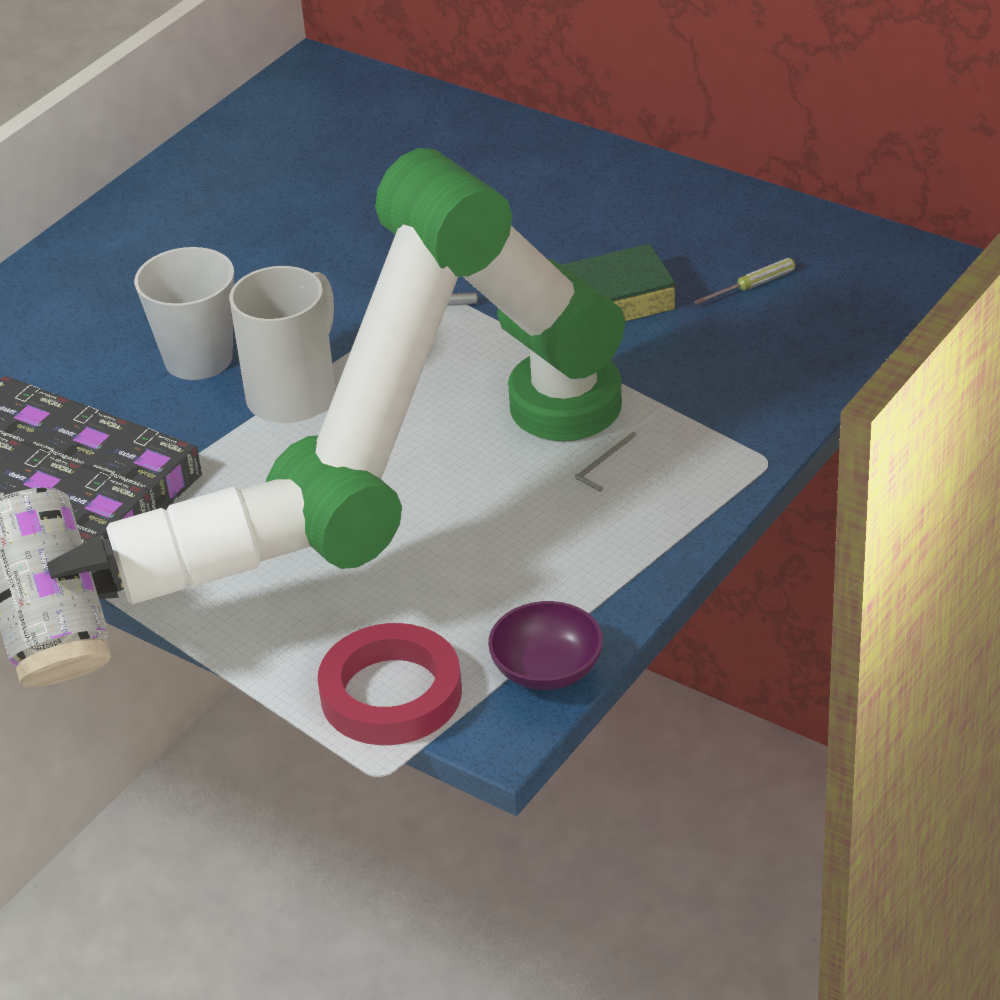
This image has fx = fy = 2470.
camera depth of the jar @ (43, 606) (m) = 1.9
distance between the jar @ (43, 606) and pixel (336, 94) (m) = 0.9
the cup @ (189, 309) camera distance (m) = 2.2
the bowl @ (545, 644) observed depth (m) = 2.0
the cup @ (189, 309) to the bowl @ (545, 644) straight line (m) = 0.5
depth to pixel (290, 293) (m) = 2.2
